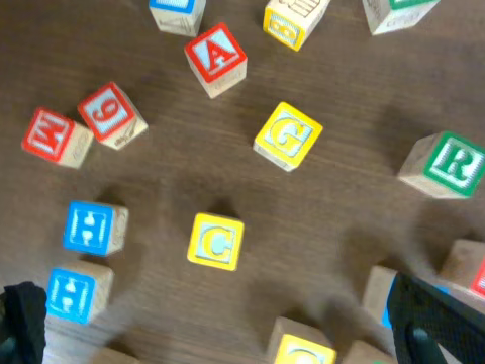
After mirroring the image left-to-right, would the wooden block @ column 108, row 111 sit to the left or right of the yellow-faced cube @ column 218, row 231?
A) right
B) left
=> A)
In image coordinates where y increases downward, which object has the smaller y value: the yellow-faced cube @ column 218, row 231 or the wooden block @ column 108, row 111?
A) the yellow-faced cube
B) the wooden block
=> B)
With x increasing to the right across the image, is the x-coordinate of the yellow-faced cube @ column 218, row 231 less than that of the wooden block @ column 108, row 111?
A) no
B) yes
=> A)
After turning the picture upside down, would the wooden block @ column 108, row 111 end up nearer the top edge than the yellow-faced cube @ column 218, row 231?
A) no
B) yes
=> A)
